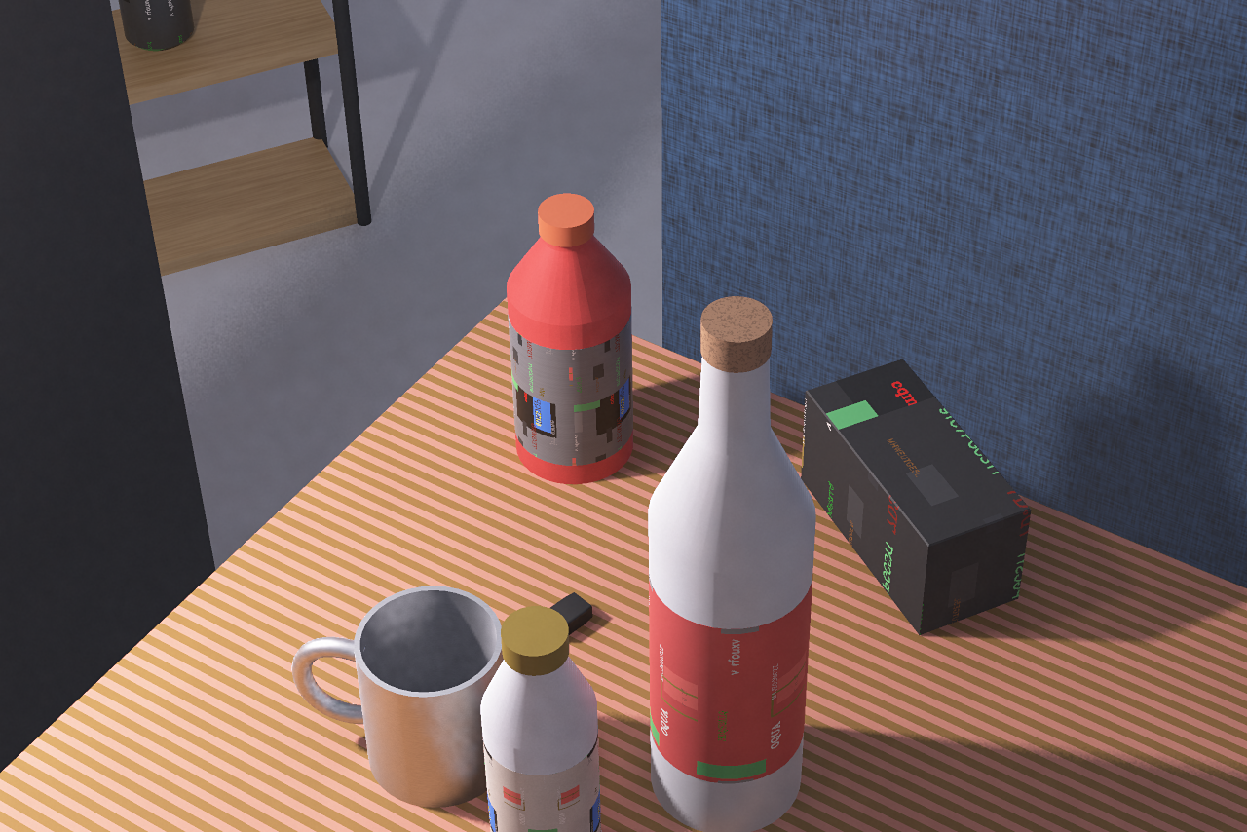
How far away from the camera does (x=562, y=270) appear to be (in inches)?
50.35

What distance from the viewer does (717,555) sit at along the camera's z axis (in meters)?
1.052

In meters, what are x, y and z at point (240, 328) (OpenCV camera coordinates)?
(-0.410, -0.093, 2.555)

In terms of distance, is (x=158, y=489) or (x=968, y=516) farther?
(x=158, y=489)

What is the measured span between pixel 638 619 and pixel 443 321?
130.4 centimetres

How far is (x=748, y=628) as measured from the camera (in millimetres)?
1079

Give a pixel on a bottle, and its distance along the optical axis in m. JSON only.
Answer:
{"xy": [730, 595], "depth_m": 1.064}

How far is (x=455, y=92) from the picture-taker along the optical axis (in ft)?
9.430

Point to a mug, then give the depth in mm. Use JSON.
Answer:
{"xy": [417, 657], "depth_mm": 1220}

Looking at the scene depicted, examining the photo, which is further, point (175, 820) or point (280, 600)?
point (280, 600)

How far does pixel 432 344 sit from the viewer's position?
2532 millimetres

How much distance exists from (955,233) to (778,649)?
49.8 centimetres

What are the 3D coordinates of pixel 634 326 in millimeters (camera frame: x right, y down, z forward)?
(12, -95, 2548)

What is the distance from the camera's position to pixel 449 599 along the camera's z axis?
1.192m

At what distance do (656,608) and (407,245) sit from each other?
1.599 m

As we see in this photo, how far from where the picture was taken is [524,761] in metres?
1.076

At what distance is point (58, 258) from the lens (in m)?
1.630

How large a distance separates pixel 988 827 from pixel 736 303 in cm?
33.0

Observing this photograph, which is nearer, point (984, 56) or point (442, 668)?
point (442, 668)
